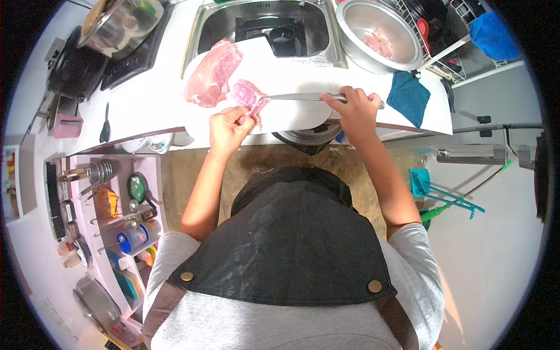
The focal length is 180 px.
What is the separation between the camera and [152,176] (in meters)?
1.238

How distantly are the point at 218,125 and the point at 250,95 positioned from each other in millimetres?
123

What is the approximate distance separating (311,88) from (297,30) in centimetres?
30.7

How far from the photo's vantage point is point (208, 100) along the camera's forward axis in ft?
1.210

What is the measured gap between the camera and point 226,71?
365 millimetres

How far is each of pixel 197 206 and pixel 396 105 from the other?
529 millimetres

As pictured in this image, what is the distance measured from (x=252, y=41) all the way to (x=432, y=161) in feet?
5.256

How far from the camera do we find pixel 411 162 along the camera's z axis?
1.197 meters

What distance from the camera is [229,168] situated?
4.598 feet

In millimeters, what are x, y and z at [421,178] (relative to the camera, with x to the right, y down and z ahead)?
(1249, 19, 1137)

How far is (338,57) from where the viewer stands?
1.237ft

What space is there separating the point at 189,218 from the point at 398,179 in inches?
16.15

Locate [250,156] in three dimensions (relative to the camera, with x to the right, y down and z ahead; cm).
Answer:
(-18.3, -15.1, 134.5)

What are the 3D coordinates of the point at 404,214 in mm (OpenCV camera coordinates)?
(253, 75, 277)

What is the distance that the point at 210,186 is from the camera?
324mm

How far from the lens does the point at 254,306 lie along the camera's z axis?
130mm

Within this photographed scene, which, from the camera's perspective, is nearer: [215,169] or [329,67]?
[215,169]

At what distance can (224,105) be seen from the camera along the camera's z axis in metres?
0.392

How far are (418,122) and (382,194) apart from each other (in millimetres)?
269
